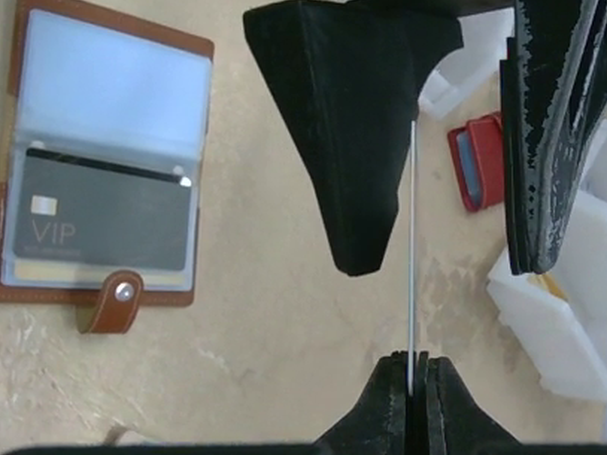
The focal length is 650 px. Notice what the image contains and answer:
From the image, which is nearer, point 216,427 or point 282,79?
point 282,79

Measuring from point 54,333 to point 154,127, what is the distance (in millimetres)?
119

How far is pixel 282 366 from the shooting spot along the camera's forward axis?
429 mm

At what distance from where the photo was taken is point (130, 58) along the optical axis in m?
0.370

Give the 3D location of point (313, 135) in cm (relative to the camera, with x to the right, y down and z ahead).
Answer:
(0.3, -2.5, 17.9)

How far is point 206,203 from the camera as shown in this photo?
40.7 centimetres

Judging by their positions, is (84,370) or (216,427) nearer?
(84,370)

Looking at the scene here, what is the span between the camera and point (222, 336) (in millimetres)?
406

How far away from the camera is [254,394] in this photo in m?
0.415

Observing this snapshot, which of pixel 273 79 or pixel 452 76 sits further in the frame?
pixel 452 76

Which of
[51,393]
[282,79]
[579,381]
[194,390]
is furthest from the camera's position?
[579,381]

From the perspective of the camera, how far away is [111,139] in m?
0.365

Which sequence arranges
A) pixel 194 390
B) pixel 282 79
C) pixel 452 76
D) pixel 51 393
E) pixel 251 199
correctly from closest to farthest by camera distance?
pixel 282 79, pixel 51 393, pixel 194 390, pixel 251 199, pixel 452 76

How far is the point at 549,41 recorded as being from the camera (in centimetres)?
13.6

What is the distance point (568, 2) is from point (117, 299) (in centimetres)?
27.1

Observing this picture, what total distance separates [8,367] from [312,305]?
0.180m

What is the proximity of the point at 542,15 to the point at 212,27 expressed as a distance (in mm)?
309

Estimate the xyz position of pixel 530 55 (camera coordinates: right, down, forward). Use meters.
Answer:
(0.051, -0.039, 0.140)

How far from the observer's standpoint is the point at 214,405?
400mm

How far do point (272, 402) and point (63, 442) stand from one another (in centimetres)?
12.2

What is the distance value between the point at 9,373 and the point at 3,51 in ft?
0.516

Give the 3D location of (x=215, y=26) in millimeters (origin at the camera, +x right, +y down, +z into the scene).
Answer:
(-52, -125, 418)

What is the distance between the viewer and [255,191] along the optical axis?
0.427m
